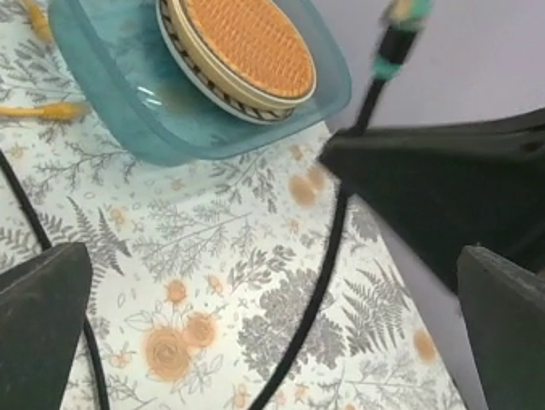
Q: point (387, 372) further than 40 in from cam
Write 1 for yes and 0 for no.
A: 0
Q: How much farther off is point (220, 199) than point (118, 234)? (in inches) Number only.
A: 3.9
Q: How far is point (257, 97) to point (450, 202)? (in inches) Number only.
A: 17.1
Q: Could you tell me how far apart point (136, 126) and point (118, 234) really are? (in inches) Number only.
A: 3.6
